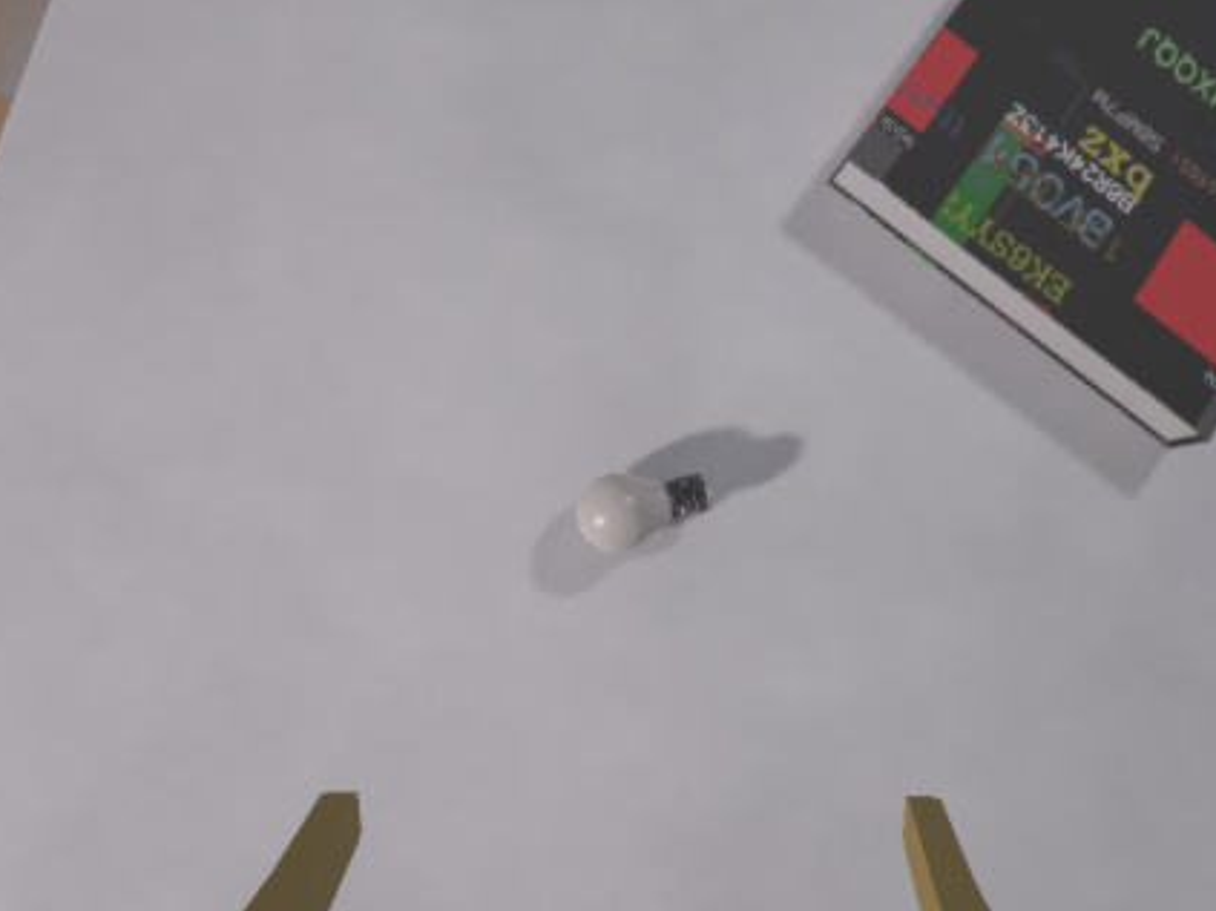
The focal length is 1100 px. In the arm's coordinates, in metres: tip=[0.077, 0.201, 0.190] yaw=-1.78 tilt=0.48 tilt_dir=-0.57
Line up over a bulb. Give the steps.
Bulb: at (636, 507)
Going straight down, the gripper lands at: (559, 684)
Error right in the image ≈ 0.021 m
Error up in the image ≈ 0.056 m
Image right, in the arm's axes = (cos(yaw), sin(yaw)) = (cos(-1.78), sin(-1.78)) = (-0.208, -0.978)
Image up, in the arm's axes = (-sin(yaw), cos(yaw)) = (0.978, -0.208)
Move = error right * image right + error up * image up = 0.021 * (-0.208, -0.978) + 0.056 * (0.978, -0.208) = (0.050, -0.032) m
Goal = tip + move = (0.077, 0.201) + (0.050, -0.032) = (0.127, 0.169) m
Distance to move = sqrt(0.050^2 + (-0.032)^2) = 0.059 m
Already lined up (within 0.02 m)? 0.059 >= 0.02, so no
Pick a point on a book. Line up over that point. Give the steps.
Book: at (1168, 84)
Going straight down, the gripper lands at: (559, 684)
Error right in the image ≈ 0.211 m
Error up in the image ≈ 0.210 m
Image right, in the arm's axes = (cos(yaw), sin(yaw)) = (cos(-1.78), sin(-1.78)) = (-0.208, -0.978)
Image up, in the arm's axes = (-sin(yaw), cos(yaw)) = (0.978, -0.208)
Move = error right * image right + error up * image up = 0.211 * (-0.208, -0.978) + 0.210 * (0.978, -0.208) = (0.161, -0.250) m
Goal = tip + move = (0.077, 0.201) + (0.161, -0.250) = (0.238, -0.049) m
Distance to move = sqrt(0.161^2 + (-0.250)^2) = 0.297 m
Already lined up (within 0.02 m)? 0.297 >= 0.02, so no
